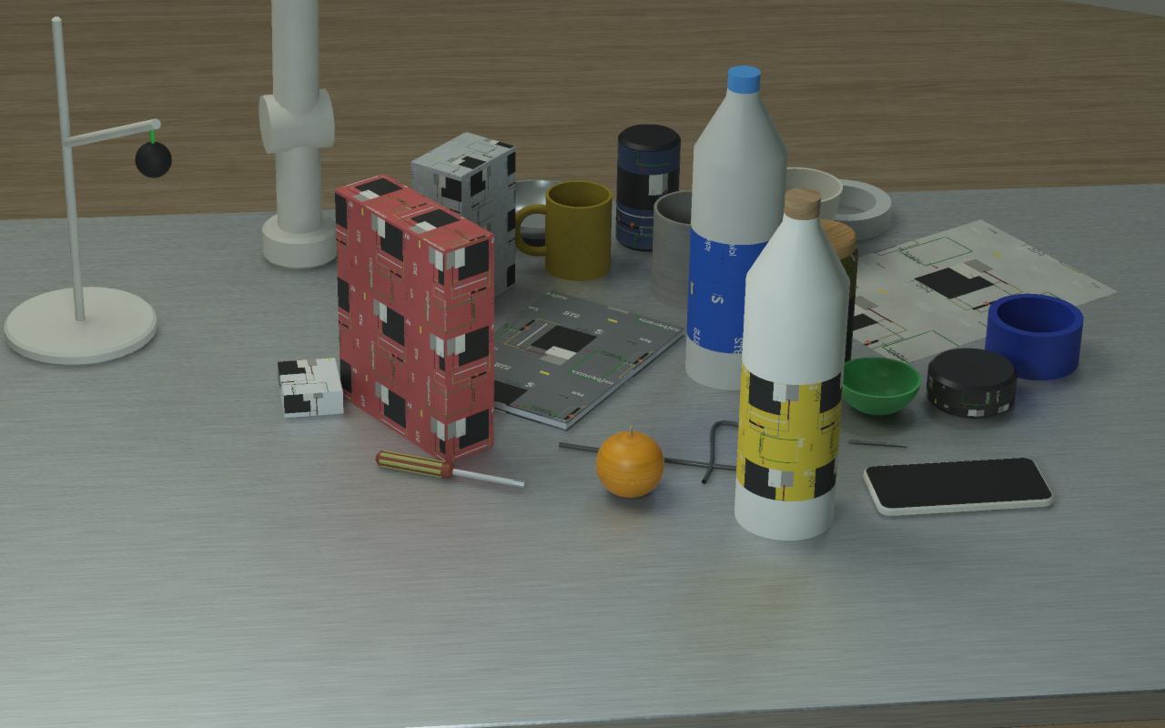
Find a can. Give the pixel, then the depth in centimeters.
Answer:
[643,180], 283.8 centimeters

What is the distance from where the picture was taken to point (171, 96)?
529.8cm

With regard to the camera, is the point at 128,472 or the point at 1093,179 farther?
the point at 1093,179

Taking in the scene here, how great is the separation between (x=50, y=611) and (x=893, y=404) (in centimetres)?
80.7

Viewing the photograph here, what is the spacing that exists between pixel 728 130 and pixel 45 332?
0.705 meters

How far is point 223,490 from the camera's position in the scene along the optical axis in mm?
2435

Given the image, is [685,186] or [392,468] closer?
[392,468]

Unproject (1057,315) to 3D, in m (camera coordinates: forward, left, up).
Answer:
(2.691, -0.470, 0.048)

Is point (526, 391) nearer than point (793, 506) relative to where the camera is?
No

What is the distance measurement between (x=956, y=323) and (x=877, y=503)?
1.257 feet

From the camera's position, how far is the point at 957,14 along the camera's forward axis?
5768 millimetres

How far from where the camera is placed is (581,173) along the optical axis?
5010 millimetres

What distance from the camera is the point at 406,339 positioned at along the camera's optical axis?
8.098ft

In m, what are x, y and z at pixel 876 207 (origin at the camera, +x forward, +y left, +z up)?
(2.933, -0.318, 0.169)

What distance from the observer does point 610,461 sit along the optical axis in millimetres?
2406

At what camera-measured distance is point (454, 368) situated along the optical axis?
2440 millimetres

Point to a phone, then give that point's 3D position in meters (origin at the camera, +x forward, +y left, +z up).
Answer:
(957, 487), at (2.444, -0.338, -0.111)

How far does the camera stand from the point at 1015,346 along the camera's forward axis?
2.632 meters

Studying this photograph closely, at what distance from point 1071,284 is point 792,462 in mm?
615
